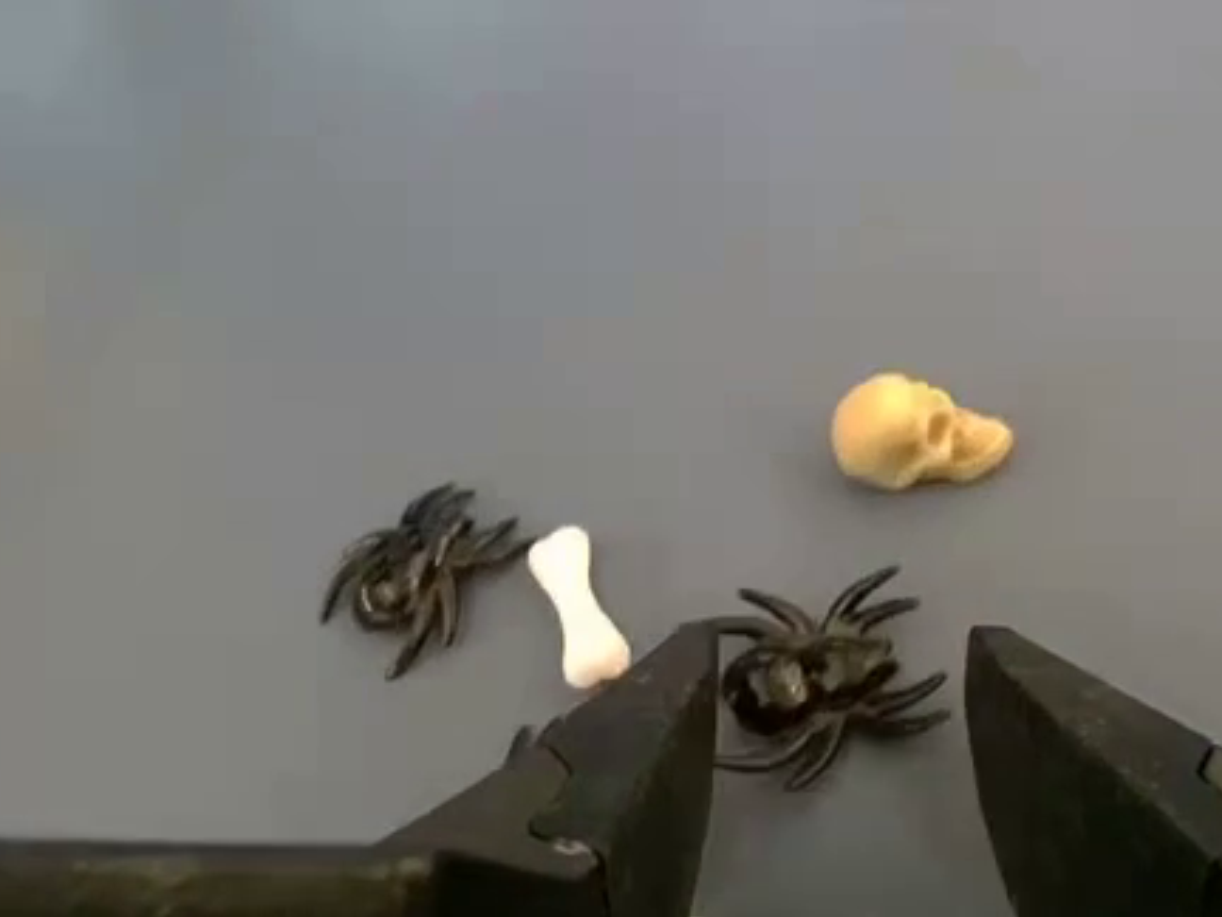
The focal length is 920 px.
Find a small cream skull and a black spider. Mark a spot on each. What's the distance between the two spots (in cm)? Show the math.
Small cream skull: pixel (909, 440), depth ≈ 12.8 cm
Black spider: pixel (405, 564), depth ≈ 14.1 cm
Gap across the image ≈ 7.7 cm
Depth gap = 14.1 - 12.8 = 1.3 cm
Total distance = sqrt(gap across the image^2 + depth gap^2) = sqrt(7.7^2 + 1.3^2) = 7.8 cm
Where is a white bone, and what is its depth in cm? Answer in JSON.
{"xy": [595, 649], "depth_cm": 12.6}
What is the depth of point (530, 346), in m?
0.169
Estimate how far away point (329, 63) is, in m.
0.247
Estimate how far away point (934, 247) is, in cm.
16.4
